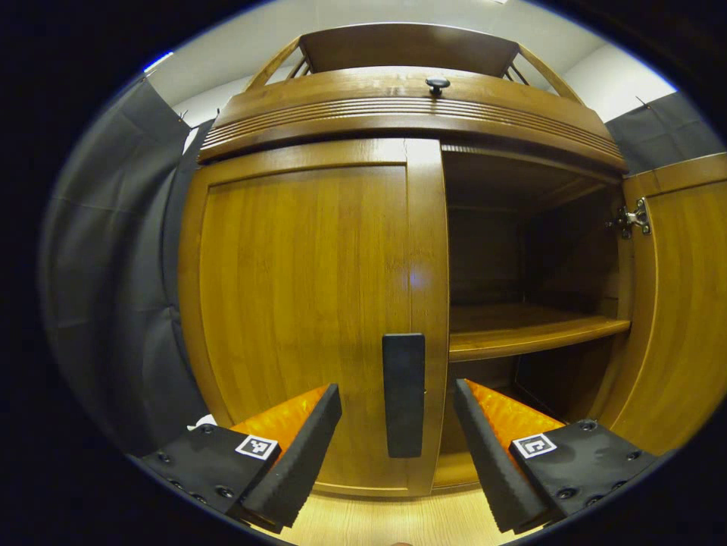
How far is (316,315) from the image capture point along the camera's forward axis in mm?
197

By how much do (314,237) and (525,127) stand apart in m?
0.268

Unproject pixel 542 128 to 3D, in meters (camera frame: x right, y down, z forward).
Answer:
(0.201, -0.198, 0.175)

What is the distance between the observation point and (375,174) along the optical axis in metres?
0.198

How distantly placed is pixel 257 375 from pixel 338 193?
20.5 centimetres

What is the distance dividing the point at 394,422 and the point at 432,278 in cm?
14.8

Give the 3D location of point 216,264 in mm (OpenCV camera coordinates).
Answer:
(-143, -10, 205)

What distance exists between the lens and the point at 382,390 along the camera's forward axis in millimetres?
190

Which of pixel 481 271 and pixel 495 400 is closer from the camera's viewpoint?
pixel 495 400

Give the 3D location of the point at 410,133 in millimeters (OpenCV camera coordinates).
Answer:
(41, -157, 200)

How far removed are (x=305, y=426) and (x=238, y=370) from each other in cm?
14.6

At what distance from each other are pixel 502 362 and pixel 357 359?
1.470 feet

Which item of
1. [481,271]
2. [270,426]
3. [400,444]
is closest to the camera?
[270,426]

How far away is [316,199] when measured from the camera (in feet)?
0.657

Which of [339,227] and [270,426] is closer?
[270,426]

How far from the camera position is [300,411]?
10.8 centimetres

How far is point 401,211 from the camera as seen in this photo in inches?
7.71

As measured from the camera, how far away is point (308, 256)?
0.199 m

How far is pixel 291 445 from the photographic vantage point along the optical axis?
75mm

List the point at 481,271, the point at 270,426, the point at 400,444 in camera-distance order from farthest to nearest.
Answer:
1. the point at 481,271
2. the point at 400,444
3. the point at 270,426

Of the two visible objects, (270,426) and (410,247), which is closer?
(270,426)

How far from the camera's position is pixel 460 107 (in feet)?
0.612

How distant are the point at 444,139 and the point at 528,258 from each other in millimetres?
432
